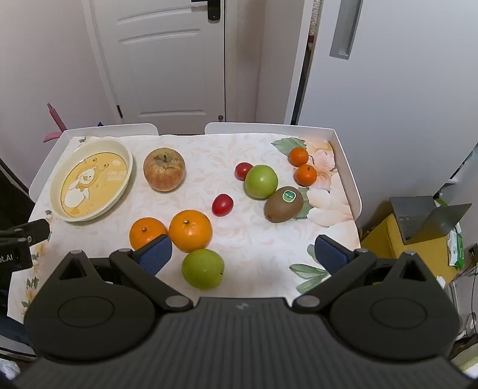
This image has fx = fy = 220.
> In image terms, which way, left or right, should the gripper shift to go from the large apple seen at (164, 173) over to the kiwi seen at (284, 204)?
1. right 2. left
1
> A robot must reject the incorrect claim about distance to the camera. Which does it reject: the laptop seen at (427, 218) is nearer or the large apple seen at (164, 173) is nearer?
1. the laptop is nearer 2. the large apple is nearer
1
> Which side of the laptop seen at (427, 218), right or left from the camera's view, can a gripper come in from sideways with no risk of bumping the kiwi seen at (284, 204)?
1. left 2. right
2
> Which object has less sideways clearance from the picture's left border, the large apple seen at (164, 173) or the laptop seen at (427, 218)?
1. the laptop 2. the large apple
2
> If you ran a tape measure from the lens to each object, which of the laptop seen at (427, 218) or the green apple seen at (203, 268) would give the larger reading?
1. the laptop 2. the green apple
1
